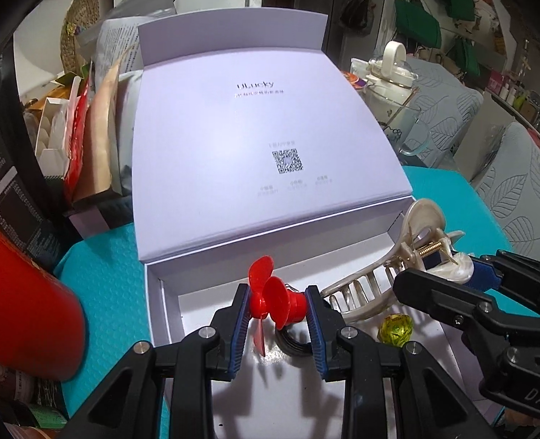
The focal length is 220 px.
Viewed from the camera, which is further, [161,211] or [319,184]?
[319,184]

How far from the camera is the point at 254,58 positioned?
0.193m

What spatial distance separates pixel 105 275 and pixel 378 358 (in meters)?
0.219

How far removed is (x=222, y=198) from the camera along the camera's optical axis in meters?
0.137

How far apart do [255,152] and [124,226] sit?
5.90 inches

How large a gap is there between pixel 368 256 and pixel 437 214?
0.323ft

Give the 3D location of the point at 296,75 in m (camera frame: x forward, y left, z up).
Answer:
(0.190, -0.026, 0.148)

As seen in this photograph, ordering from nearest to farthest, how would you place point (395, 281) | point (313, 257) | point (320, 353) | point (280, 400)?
point (320, 353)
point (395, 281)
point (280, 400)
point (313, 257)

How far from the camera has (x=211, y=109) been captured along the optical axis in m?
0.159

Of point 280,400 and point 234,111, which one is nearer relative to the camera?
point 280,400

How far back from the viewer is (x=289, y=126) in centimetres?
16.4

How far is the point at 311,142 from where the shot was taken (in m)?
0.162

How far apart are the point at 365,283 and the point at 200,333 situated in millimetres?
143

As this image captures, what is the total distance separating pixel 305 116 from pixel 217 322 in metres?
0.165

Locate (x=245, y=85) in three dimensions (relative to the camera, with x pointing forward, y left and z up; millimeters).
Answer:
(174, 23, 123)

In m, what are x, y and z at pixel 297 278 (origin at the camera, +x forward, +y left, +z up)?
(0.174, -0.022, -0.048)

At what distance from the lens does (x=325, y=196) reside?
0.148 metres

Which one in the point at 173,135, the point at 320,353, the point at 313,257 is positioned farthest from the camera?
the point at 313,257

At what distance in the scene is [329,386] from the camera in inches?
4.72

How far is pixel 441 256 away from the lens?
94 millimetres

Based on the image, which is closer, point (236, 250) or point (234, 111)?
point (236, 250)

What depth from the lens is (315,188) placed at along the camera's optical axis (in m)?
0.149

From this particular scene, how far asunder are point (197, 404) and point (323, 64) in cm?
30.0
